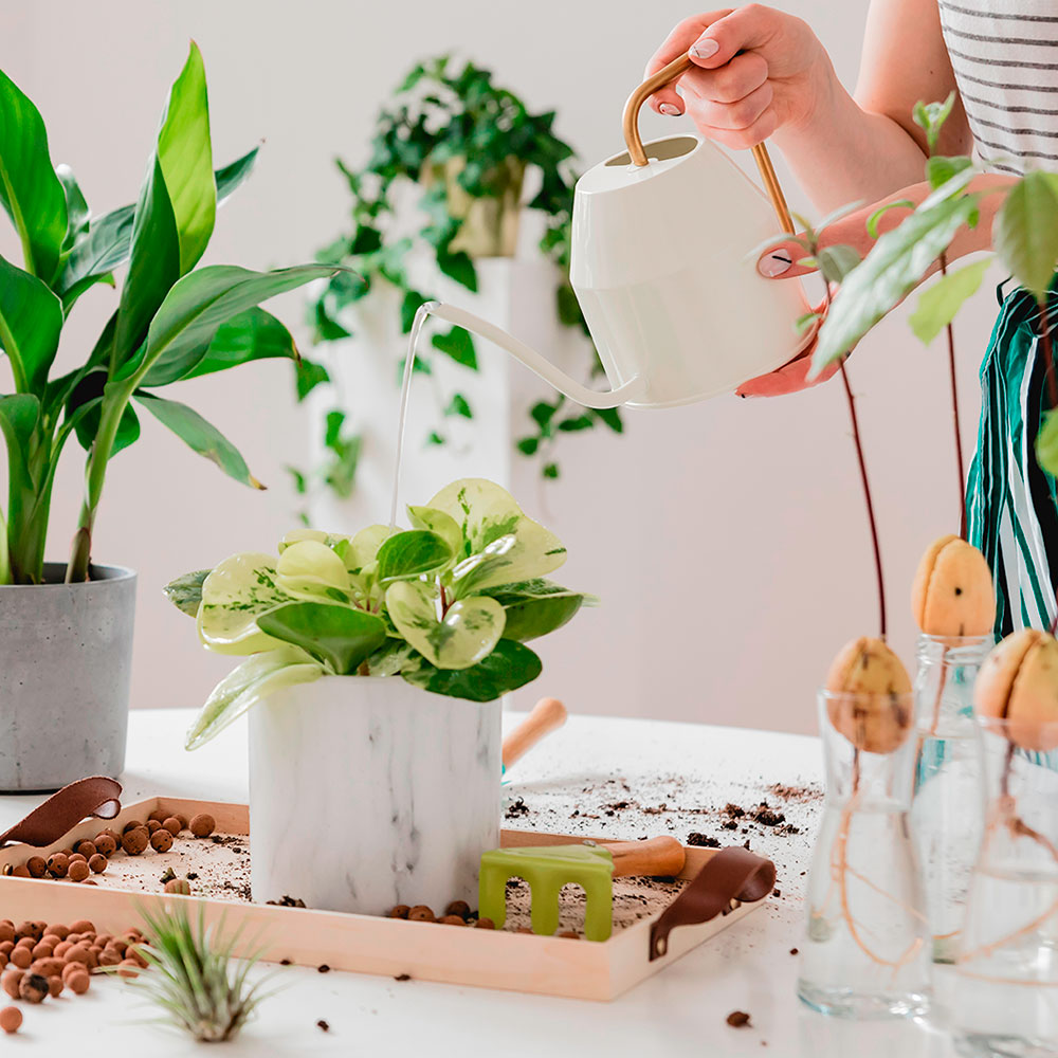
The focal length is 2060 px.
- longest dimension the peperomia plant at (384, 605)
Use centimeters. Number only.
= 21.7
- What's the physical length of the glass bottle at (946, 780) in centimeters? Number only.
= 16.3
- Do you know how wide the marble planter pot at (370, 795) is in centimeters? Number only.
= 13.9
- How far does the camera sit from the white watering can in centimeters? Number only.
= 124.7
